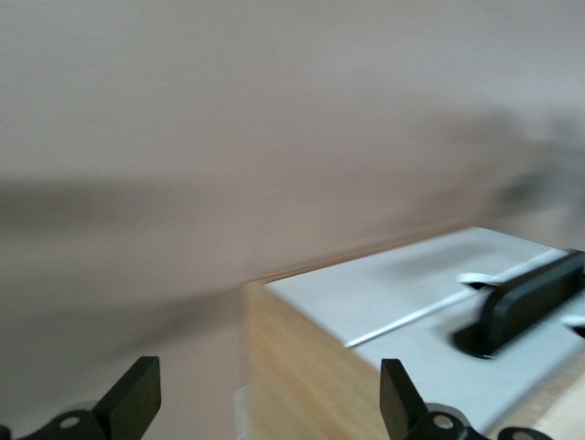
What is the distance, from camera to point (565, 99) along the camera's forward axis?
0.57 m

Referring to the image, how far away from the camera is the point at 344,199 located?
1.155 feet

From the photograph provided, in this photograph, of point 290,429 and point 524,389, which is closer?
point 524,389

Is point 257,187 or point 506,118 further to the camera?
point 506,118

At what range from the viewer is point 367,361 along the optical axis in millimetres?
220

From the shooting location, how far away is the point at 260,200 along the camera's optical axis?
29.9cm

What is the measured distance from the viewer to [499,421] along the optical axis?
6.90 inches

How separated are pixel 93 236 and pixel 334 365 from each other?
172 millimetres

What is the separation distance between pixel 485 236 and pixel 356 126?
0.23 metres

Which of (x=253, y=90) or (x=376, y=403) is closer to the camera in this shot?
(x=376, y=403)

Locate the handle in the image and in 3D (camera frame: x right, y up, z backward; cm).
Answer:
[529,301], at (15.5, -5.3, -24.1)

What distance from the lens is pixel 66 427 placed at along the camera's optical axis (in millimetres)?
100

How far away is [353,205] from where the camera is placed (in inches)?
14.17

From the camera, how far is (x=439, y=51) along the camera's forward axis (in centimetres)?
37.8

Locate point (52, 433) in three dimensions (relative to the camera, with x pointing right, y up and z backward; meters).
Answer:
(-0.064, -0.057, -0.098)

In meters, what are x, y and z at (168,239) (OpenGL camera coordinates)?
(-0.088, -0.014, -0.263)

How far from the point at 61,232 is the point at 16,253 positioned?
0.082 ft

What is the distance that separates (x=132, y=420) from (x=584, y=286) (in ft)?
1.14
